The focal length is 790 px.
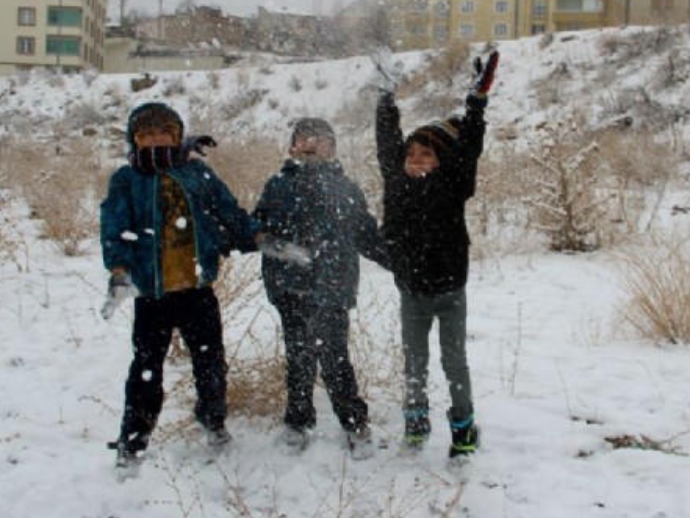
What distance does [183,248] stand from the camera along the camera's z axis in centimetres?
331

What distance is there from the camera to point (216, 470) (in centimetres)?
343

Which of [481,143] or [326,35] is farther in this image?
[326,35]

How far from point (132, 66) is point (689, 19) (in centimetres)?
3012

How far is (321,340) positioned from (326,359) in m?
0.09

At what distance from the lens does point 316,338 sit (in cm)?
349

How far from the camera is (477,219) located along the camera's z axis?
30.2 feet

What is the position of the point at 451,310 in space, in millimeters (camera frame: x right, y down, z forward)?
(456, 221, 3357)

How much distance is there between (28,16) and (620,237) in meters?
46.1

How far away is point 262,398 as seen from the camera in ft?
12.9

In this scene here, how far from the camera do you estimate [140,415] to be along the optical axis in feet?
11.1

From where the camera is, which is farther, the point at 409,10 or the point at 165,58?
the point at 165,58

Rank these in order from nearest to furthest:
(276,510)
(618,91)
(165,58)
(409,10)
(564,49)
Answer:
(276,510) < (618,91) < (564,49) < (409,10) < (165,58)

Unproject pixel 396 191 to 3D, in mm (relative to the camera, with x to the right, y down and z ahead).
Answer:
(223, -289, 3380)

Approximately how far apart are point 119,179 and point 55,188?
283 inches

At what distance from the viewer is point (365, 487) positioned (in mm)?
3235

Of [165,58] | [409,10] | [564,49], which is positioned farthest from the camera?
[165,58]

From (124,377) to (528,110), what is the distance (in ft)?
48.7

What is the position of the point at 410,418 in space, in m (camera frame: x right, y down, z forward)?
(0.29, 0.71, 3.50)

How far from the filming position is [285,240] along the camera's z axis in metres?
3.45

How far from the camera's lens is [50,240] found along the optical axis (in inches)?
349

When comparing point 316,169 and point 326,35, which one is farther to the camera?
point 326,35

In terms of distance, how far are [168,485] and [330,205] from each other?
134 cm
